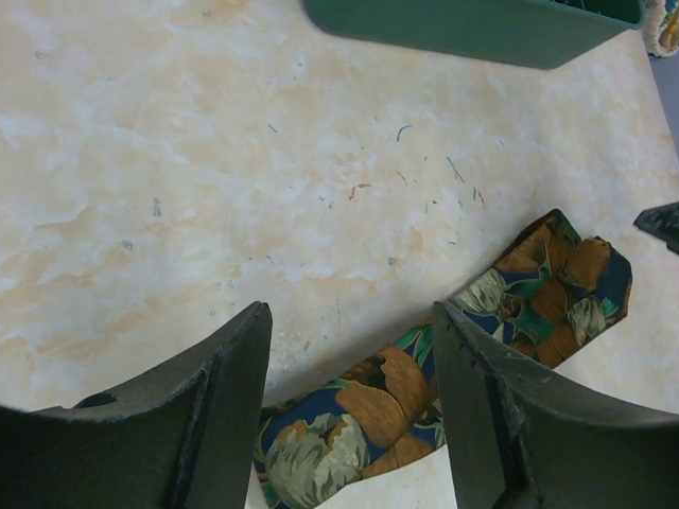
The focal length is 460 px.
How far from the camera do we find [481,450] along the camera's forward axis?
9.3cm

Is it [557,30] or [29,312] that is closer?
[29,312]

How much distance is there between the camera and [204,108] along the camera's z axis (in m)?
0.28

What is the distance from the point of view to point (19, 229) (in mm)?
222

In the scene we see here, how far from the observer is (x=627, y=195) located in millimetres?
473

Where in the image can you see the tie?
(541, 280)

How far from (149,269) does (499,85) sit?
338 mm

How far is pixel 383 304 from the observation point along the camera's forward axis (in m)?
0.31

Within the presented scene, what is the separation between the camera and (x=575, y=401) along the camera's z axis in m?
0.08

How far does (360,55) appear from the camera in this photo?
343 mm

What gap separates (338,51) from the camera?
0.33m

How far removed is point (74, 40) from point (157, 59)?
42 mm

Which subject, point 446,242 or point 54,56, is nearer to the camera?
point 54,56

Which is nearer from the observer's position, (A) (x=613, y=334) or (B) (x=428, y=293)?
(B) (x=428, y=293)

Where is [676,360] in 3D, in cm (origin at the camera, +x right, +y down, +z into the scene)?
(34.4, 10.8, 45.5)

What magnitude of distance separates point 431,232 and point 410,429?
14.1 centimetres

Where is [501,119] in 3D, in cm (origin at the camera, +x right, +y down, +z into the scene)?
(14.4, -12.0, 40.3)

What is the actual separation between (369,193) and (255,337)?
0.695 ft
